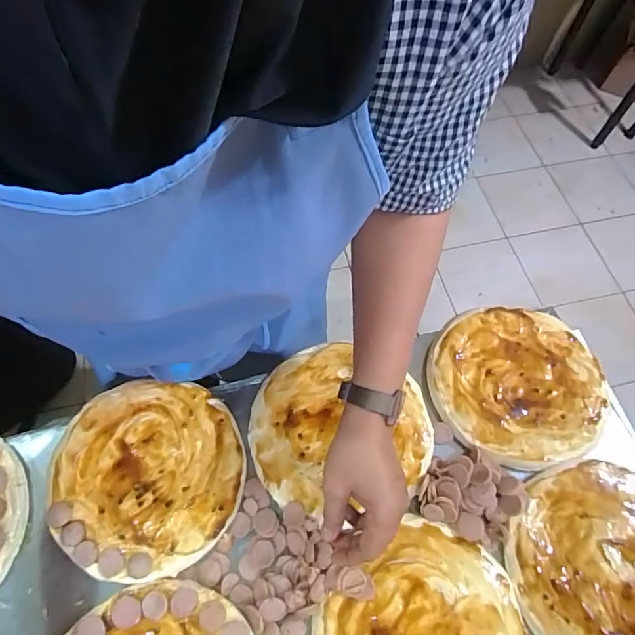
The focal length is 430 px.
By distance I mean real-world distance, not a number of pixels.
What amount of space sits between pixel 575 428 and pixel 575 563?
0.455 ft

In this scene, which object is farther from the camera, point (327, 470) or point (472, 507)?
point (472, 507)

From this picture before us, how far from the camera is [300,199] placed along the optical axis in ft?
0.752

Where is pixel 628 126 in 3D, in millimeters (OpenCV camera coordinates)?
(1365, -842, 1939)

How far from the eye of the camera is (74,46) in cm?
13.0

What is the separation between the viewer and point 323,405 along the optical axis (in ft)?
1.616

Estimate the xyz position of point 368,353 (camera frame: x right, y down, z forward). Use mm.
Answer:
(45, 32, 383)

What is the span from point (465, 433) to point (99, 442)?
1.325 ft

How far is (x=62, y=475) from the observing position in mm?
447

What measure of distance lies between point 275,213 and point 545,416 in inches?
16.86

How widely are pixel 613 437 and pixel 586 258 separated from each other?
142.2 cm

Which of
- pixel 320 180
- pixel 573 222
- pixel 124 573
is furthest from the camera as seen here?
pixel 573 222

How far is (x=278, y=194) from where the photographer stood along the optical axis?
0.220 meters

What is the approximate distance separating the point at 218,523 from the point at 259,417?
0.115 meters

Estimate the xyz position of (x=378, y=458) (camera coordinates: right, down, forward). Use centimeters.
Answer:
(5.2, 11.9, 36.6)

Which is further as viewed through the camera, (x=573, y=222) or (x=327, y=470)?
(x=573, y=222)

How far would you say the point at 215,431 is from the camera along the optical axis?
0.475 meters

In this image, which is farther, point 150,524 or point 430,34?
point 150,524

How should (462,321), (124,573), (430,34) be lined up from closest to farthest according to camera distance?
(430,34) → (124,573) → (462,321)

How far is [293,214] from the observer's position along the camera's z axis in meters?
0.234

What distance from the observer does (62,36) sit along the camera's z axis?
0.127m

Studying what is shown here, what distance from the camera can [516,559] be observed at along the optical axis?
443 millimetres

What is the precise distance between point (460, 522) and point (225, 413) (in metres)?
0.278
